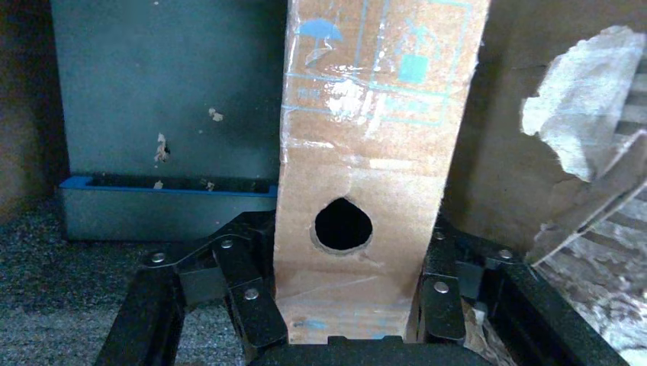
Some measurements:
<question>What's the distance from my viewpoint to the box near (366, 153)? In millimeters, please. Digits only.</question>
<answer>97</answer>
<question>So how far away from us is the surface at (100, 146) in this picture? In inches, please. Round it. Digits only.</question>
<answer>9</answer>
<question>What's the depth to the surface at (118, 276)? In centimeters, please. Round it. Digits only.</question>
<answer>20</answer>
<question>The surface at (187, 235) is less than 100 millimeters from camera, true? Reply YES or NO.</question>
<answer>NO.</answer>
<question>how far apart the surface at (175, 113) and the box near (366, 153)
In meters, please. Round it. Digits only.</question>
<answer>0.18</answer>
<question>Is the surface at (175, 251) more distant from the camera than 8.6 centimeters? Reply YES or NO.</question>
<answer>YES.</answer>
